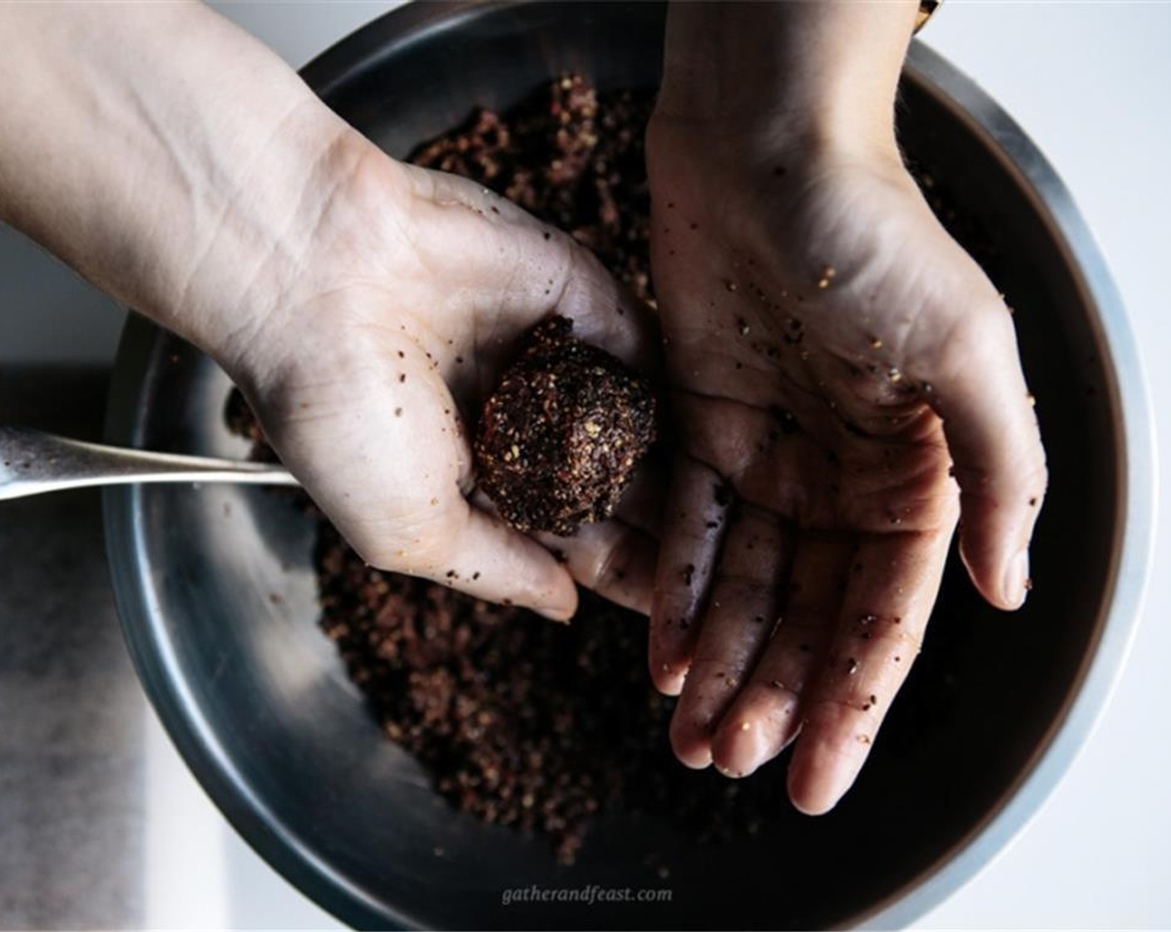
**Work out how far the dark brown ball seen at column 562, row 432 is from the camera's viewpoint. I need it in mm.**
369 millimeters.

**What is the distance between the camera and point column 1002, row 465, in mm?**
327 millimeters.

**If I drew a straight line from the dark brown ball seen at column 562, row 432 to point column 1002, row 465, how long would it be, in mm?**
94 millimeters.

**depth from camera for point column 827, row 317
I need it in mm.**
336 millimeters.

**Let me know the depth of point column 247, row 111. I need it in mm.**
359 millimeters.

